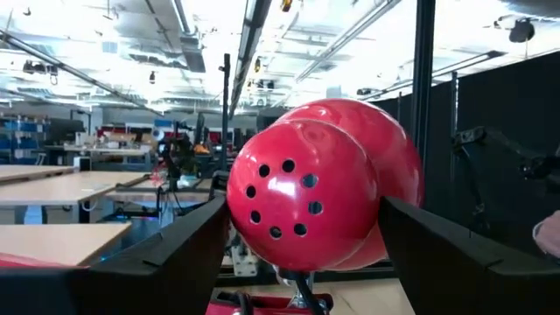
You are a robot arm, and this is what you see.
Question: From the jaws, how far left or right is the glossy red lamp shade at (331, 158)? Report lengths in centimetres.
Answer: Right: 0.6 cm.

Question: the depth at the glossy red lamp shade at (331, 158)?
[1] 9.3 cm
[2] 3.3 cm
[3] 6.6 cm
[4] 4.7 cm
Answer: 1

